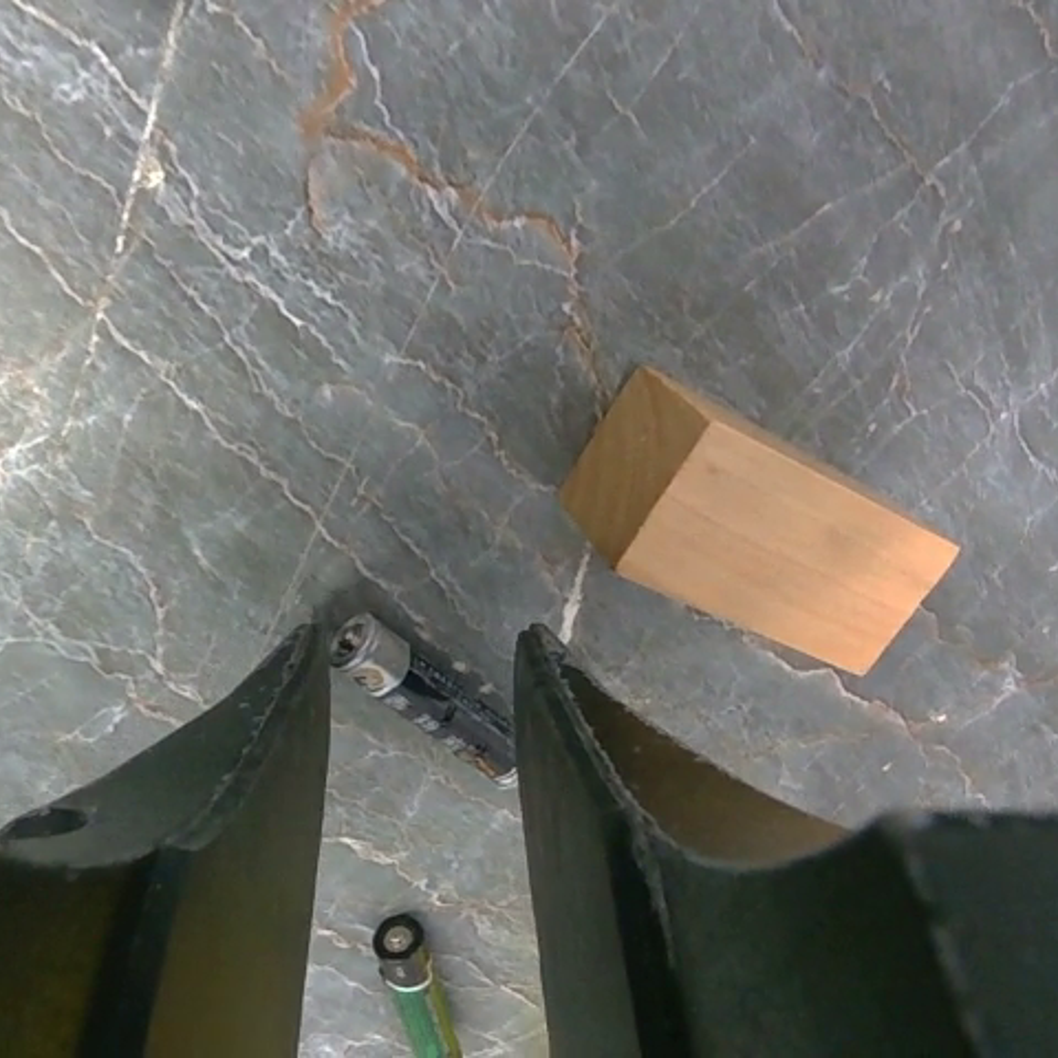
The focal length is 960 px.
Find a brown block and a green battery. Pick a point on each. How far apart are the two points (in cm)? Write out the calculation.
Brown block: at (719, 516), depth ~ 12.7 cm
Green battery: at (400, 948), depth ~ 18.4 cm
Difference in the image plane ~ 9.4 cm
Depth difference = 18.4 - 12.7 = 5.7 cm
Total distance = sqrt(difference in the image plane**2 + depth difference**2) = sqrt(9.4**2 + 5.7**2) = 11.0 cm
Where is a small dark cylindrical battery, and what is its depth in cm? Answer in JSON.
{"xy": [386, 666], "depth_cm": 14.7}
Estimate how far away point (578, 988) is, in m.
0.081
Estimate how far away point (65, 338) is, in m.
0.123
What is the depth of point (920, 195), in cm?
13.8
